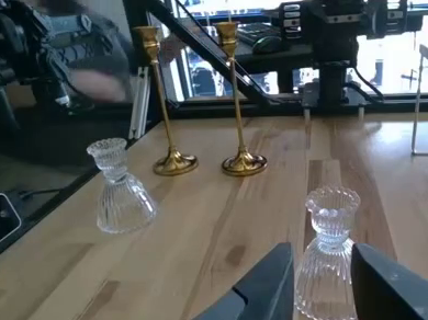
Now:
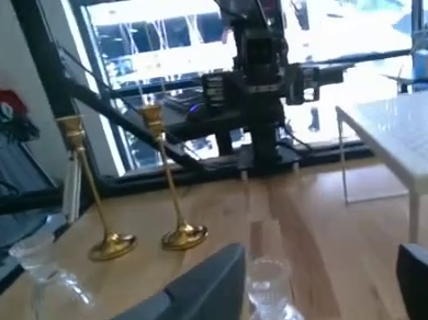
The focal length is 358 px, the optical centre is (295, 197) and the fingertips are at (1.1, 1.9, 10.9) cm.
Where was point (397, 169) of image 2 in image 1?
out of view
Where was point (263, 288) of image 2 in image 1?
[330, 216]
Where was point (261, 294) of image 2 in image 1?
[326, 222]
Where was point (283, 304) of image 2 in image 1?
[345, 236]
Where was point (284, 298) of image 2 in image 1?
[347, 231]
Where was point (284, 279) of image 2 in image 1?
[351, 211]
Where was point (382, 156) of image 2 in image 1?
out of view
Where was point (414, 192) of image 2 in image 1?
out of view
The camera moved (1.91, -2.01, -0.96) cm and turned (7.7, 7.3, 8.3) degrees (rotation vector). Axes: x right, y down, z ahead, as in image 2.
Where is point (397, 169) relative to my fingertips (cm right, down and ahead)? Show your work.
Same point in image 1: out of view, so can't triangulate
Estimated depth ≈ 25.6 cm
Right of the camera = (x - centre x) · depth / focal length = (397 - 295) · 25.6 / 358 = 7.3 cm
Down from the camera = (y - centre y) · depth / focal length = (169 - 197) · 25.6 / 358 = -2.0 cm
From the fingertips = (right, down, depth) - fingertips = (7.3, -2.0, 25.6) - (1.1, 1.9, 10.9) = (6.2, -3.9, 14.7) cm
Is that point where the fingertips would close? no
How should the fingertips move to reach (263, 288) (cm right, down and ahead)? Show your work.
Same point in image 1: (330, 216)
Lens distortion: small
With the camera's turn undone = (330, 216) rotated by (-7.7, -7.3, -8.3) degrees = (290, 263)
Shift in x = 290 - 263 = 27 px
Pixels from centre = 290 - 295 = -5 px
Depth = (focal length · move right - pixels from centre · move ahead) / shift = (358 · 1.91 - (-5) · (-0.96)) / 27 = (683.78 - 4.8) / 27 = 678.98 / 27 = 25.1 cm
Right of the camera = (x - centre x) · depth / focal length = (263 - 295) · 25.1 / 358 = -2.2 cm
Down from the camera = (y - centre y) · depth / focal length = (288 - 197) · 25.1 / 358 = 6.4 cm
From the fingertips = (right, down, depth) - fingertips = (-2.2, 6.4, 25.1) - (1.1, 1.9, 10.9) = (-3.3, 4.5, 14.2) cm
Is that point where the fingertips would close? no
